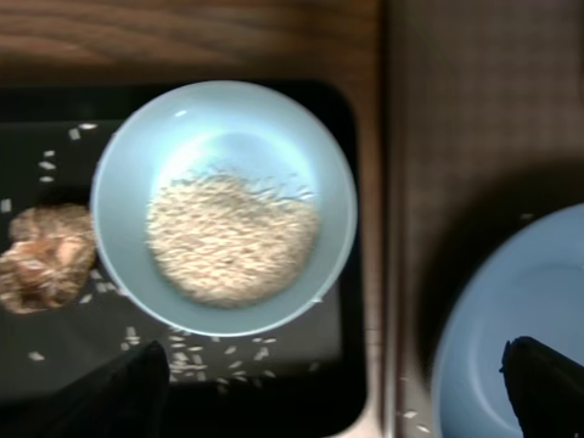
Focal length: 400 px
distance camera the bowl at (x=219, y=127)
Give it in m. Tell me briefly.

In camera coordinates, the bowl at (x=219, y=127) has a depth of 0.216m.

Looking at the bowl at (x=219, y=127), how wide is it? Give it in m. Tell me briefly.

In reality, the bowl at (x=219, y=127) is 0.120m wide.

